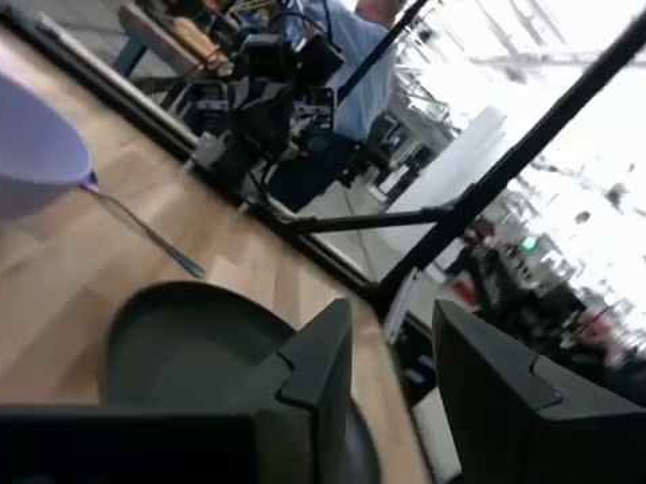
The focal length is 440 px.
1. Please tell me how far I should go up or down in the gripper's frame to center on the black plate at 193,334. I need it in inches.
Down 5.9 in.
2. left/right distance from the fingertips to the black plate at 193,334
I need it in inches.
Left 6.2 in.
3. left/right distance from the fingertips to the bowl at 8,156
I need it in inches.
Left 11.4 in.
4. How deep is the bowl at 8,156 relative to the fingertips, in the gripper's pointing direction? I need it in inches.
Approximately 9.8 in.
